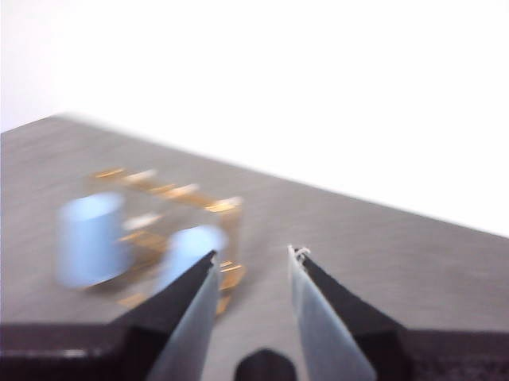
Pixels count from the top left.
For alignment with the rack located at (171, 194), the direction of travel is left.
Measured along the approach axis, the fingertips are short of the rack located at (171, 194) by 360 mm.
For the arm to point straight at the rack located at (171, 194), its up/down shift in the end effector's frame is 120 mm down.
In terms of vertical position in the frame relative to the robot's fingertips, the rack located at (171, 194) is further up.
